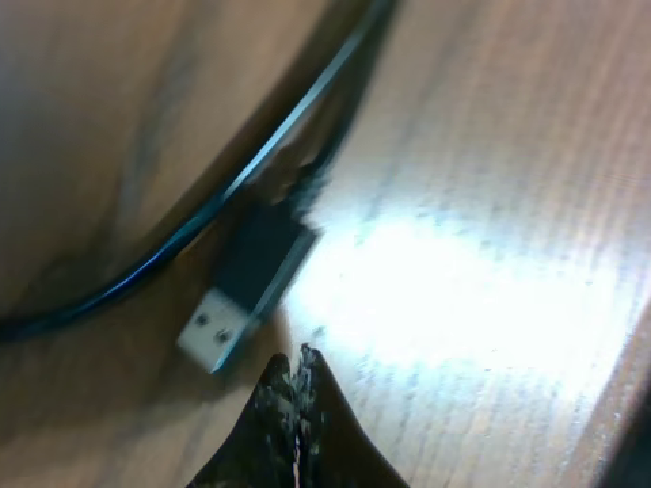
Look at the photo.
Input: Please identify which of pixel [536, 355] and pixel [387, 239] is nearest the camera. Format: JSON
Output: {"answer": "pixel [387, 239]"}
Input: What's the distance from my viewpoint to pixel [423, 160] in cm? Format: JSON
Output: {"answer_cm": 10.1}
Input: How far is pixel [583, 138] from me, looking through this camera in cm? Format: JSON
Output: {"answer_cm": 11.3}
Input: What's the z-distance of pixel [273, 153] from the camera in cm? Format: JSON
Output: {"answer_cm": 9.0}
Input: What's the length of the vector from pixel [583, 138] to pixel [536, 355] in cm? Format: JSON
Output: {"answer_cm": 5.9}
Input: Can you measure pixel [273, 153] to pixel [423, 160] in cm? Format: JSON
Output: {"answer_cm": 3.5}
